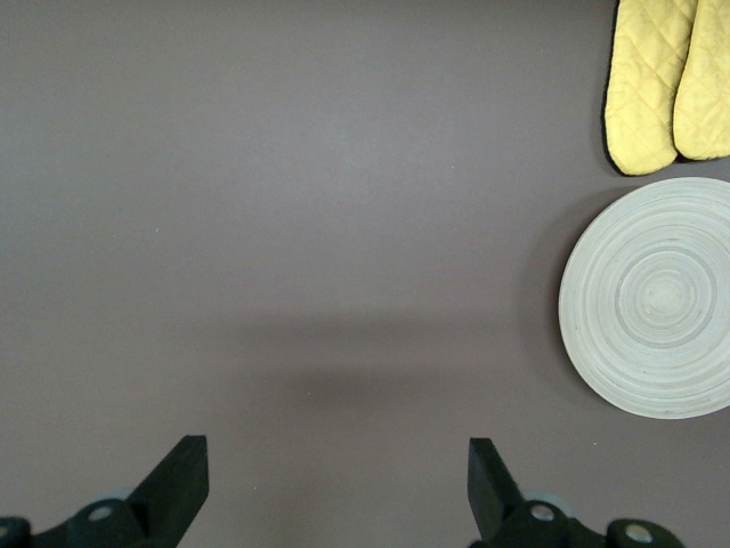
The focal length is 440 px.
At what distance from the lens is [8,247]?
54.7 cm

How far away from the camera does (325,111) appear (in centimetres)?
53.1

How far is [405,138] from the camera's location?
1.758 feet

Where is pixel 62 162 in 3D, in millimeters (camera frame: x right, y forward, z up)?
(-375, 536, 142)

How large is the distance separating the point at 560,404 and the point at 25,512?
0.73 metres

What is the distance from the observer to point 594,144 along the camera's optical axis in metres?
0.54

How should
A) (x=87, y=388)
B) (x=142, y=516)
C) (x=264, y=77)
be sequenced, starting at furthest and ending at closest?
1. (x=87, y=388)
2. (x=264, y=77)
3. (x=142, y=516)

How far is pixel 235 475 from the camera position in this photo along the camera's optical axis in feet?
1.92

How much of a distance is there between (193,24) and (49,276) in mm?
358

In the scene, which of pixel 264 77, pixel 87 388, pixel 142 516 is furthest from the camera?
pixel 87 388

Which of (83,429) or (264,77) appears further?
(83,429)

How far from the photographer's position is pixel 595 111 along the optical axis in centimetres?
53.6

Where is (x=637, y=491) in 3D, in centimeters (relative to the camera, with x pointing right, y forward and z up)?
(36.6, 59.7, -28.9)

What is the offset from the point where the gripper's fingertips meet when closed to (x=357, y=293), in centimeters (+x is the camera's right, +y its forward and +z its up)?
(-0.4, 39.5, 4.4)

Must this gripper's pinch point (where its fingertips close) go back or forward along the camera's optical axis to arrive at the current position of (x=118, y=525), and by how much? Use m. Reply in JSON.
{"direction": "back", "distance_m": 0.066}

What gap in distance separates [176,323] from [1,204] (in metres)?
0.26

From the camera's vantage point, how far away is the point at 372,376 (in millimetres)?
573

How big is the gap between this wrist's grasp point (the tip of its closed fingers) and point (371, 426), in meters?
0.44

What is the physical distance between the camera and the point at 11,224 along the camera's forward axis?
1.784ft

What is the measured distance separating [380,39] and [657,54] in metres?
0.33

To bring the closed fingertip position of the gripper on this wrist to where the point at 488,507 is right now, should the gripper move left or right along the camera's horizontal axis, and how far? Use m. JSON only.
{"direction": "right", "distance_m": 0.044}

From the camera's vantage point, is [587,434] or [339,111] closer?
[339,111]

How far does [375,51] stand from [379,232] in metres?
0.21

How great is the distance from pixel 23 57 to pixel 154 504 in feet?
2.06

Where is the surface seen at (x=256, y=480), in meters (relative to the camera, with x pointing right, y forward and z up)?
(-0.150, 0.587, -0.268)

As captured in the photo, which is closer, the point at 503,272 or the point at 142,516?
the point at 142,516

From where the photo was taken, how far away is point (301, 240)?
0.55 meters
